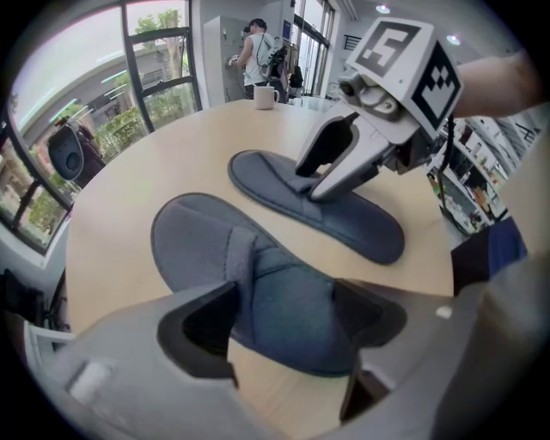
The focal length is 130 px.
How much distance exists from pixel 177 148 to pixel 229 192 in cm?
22.8

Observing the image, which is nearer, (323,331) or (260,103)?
(323,331)

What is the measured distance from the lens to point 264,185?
0.16 meters

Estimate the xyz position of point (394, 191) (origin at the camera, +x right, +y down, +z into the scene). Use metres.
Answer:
(0.209, -0.048, 0.189)

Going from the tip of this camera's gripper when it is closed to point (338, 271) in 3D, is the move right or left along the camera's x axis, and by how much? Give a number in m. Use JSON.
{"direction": "right", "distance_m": 0.047}

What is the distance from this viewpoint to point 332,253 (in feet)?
0.40

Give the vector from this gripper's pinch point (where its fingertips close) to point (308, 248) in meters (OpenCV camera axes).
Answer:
(0.021, -0.023, 0.013)

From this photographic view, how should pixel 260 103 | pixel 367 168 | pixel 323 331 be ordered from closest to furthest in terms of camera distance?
pixel 323 331 < pixel 367 168 < pixel 260 103

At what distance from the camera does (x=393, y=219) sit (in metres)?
0.15

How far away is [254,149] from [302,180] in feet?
0.43

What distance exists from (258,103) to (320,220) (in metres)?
0.56

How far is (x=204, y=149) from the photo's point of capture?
8.82 inches

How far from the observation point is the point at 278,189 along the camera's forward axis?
0.15m

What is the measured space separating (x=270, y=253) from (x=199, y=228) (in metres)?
0.06

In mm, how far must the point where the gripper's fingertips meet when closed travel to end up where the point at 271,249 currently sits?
33

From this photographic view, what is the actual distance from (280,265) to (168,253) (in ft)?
0.30

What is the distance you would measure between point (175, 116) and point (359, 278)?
2.63 meters

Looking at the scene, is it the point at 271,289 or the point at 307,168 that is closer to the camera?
the point at 271,289

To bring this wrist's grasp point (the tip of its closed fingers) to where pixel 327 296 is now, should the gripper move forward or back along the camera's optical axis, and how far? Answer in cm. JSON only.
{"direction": "back", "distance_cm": 2.8}

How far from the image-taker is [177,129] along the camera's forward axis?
1.031ft

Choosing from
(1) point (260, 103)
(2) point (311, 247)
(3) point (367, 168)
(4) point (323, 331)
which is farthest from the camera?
(1) point (260, 103)

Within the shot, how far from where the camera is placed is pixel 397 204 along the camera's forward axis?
169 mm

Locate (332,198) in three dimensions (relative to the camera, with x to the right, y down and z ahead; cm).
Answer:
(5.6, -2.1, 13.3)

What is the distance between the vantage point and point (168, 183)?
0.541 ft

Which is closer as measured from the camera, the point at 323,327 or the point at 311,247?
the point at 323,327

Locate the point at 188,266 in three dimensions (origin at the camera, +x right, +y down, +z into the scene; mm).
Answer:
(-68, 37, 82)

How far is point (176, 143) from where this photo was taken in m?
0.25
